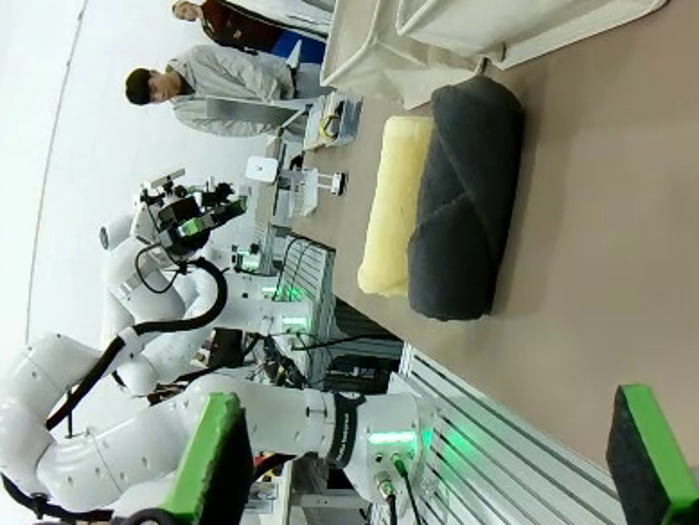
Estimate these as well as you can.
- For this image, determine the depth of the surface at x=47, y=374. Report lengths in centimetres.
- 99.1 centimetres
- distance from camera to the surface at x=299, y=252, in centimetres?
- 273.7 centimetres
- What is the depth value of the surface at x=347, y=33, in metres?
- 0.917 metres
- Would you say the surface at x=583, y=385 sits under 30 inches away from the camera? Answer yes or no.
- Yes
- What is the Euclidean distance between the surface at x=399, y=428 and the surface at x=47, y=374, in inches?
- 23.1 inches
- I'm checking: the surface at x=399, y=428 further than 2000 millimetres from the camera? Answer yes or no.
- No
